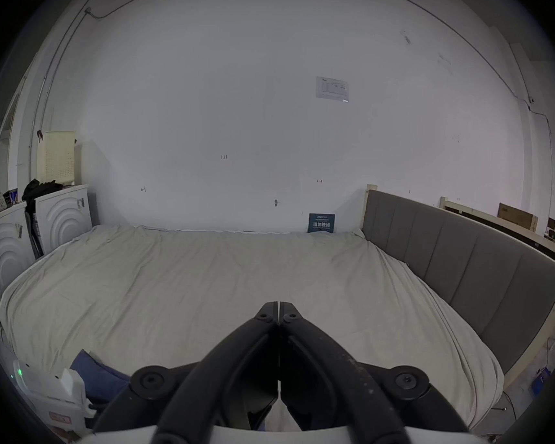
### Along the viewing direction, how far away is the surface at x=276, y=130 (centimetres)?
104.4 centimetres

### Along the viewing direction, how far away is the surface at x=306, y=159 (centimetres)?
109.9 centimetres

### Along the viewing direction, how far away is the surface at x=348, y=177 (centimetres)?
113.5 centimetres

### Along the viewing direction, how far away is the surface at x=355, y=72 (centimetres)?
92.4 centimetres

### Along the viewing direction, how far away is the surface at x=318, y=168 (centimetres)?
111.7 centimetres

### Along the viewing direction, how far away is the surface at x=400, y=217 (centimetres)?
72.2 centimetres

